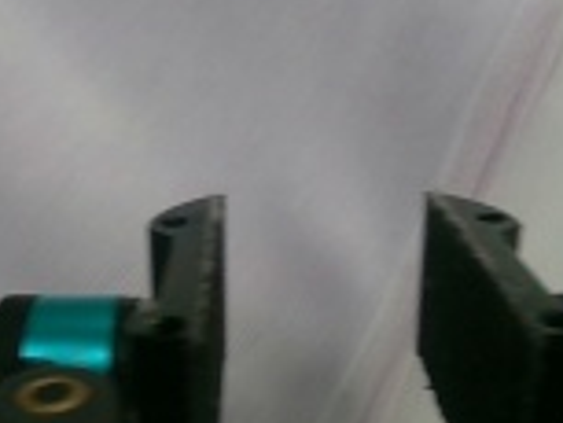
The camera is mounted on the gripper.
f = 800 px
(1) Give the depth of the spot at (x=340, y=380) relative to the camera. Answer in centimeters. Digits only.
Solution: 14.2
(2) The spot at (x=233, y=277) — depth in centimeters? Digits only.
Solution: 15.4
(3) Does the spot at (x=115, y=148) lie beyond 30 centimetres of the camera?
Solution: No.
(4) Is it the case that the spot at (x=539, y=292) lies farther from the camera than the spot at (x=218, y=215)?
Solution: No.
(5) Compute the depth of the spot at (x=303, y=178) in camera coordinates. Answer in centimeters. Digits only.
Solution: 16.7
